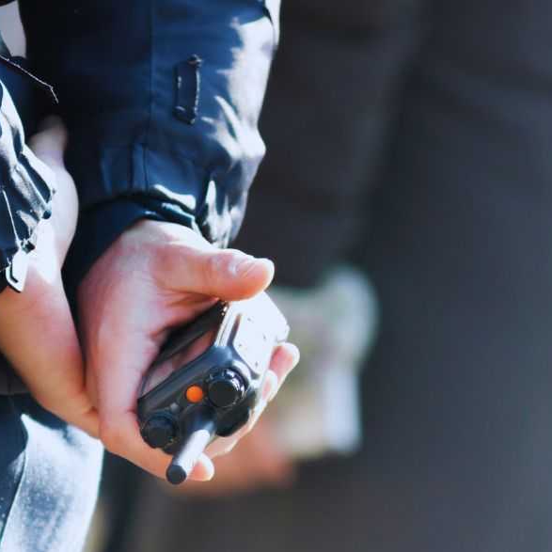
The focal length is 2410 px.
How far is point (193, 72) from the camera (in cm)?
143.0
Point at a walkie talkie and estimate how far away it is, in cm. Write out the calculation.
Pixel: (209, 379)
Endpoints: (159, 447), (265, 295)
Size in pixels = √((265 − 159)² + (447 − 295)²) = 185 px
True size ≈ 10.0 cm
Depth = focal length × true size / size in pixels = 2410 × 10.0 / 185 = 130.3 cm
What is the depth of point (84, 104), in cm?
142.9
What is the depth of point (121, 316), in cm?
133.0
